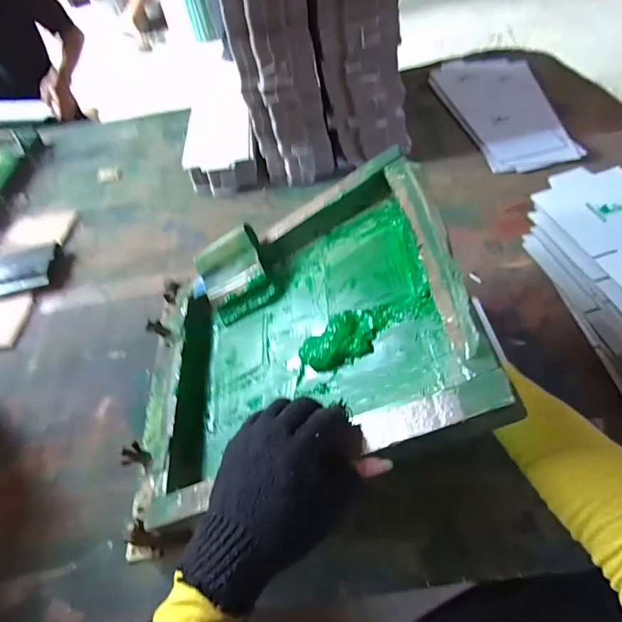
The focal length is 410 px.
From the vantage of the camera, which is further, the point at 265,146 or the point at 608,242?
the point at 265,146

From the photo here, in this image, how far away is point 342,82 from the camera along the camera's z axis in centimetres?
76.9

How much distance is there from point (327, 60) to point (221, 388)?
62.5 centimetres

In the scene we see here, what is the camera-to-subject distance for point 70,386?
0.644 m

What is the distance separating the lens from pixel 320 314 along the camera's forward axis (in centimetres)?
49.3

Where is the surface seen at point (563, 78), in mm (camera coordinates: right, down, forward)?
(601, -552, 968)

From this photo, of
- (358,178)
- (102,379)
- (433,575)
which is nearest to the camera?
(433,575)

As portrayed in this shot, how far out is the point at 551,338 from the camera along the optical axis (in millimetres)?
592

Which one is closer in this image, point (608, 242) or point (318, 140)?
point (608, 242)

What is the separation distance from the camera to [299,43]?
71.0 centimetres

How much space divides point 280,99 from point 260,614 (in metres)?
1.031

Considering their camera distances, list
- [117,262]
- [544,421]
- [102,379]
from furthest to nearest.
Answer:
[117,262], [102,379], [544,421]

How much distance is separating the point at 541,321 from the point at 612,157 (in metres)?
0.474

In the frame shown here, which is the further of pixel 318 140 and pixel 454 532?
pixel 318 140

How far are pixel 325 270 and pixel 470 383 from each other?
0.881 ft

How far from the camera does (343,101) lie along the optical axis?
2.623ft

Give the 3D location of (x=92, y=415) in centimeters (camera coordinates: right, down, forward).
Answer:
(-32.7, 15.6, 60.8)

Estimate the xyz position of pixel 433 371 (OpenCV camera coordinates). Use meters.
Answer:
(0.109, 0.054, 0.365)

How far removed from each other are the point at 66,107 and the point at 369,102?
1.048 meters

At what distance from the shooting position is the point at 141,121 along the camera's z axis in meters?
1.166

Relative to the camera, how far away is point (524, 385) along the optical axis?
1.234 ft

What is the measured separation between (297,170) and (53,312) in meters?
0.551

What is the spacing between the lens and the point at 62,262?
818 millimetres
